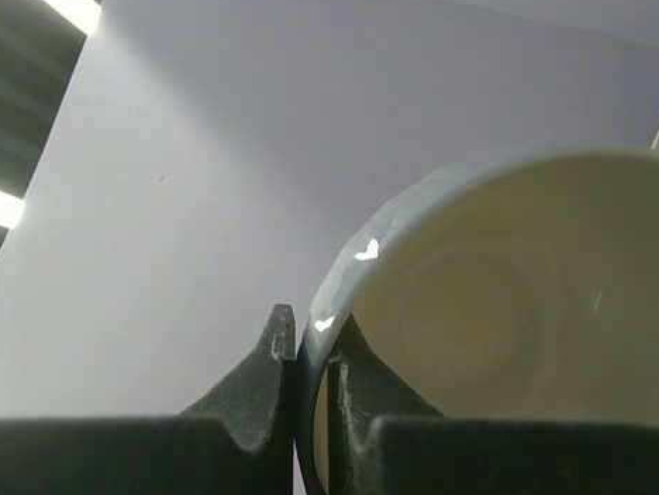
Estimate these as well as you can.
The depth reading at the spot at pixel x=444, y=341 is 17 cm.
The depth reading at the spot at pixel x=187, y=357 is 61 cm.
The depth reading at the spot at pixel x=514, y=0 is 53 cm.
